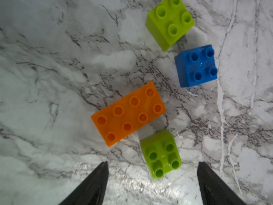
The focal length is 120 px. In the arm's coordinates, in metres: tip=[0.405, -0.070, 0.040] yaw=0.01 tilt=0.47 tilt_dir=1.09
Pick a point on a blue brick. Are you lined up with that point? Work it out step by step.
Blue brick: at (196, 65)
Where the gripper would land: (148, 161)
Offset right in the image ≈ 0.046 m
Offset up in the image ≈ 0.079 m
Image right, in the arm's axes = (cos(yaw), sin(yaw)) = (cos(0.01), sin(0.01)) = (1.000, 0.010)
Image up, in the arm's axes = (-sin(yaw), cos(yaw)) = (-0.010, 1.000)
Move = offset right × image right + offset up × image up = 0.046 × (1.000, 0.010) + 0.079 × (-0.010, 1.000) = (0.045, 0.079) m
Goal = tip + move = (0.405, -0.070) + (0.045, 0.079) = (0.450, 0.009) m
Length of the move = √(0.045² + 0.079²) = 0.091 m
Lined up (within 0.02 m)? 0.091 ≥ 0.02, so no
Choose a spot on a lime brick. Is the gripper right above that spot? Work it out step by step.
Lime brick: at (161, 153)
Where the gripper would land: (148, 161)
Offset right in the image ≈ 0.012 m
Offset up in the image ≈ 0.004 m
Image right, in the arm's axes = (cos(yaw), sin(yaw)) = (cos(0.01), sin(0.01)) = (1.000, 0.010)
Image up, in the arm's axes = (-sin(yaw), cos(yaw)) = (-0.010, 1.000)
Move = offset right × image right + offset up × image up = 0.012 × (1.000, 0.010) + 0.004 × (-0.010, 1.000) = (0.012, 0.004) m
Goal = tip + move = (0.405, -0.070) + (0.012, 0.004) = (0.417, -0.066) m
Length of the move = √(0.012² + 0.004²) = 0.013 m
Lined up (within 0.02 m)? 0.013 < 0.02, so yes
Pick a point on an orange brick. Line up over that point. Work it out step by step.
Orange brick: at (127, 113)
Where the gripper would land: (148, 161)
Offset right in the image ≈ -0.017 m
Offset up in the image ≈ 0.038 m
Image right, in the arm's axes = (cos(yaw), sin(yaw)) = (cos(0.01), sin(0.01)) = (1.000, 0.010)
Image up, in the arm's axes = (-sin(yaw), cos(yaw)) = (-0.010, 1.000)
Move = offset right × image right + offset up × image up = -0.017 × (1.000, 0.010) + 0.038 × (-0.010, 1.000) = (-0.017, 0.038) m
Goal = tip + move = (0.405, -0.070) + (-0.017, 0.038) = (0.388, -0.032) m
Length of the move = √((-0.017)² + 0.038²) = 0.042 m
Lined up to begin with (within 0.02 m)? 0.042 ≥ 0.02, so no
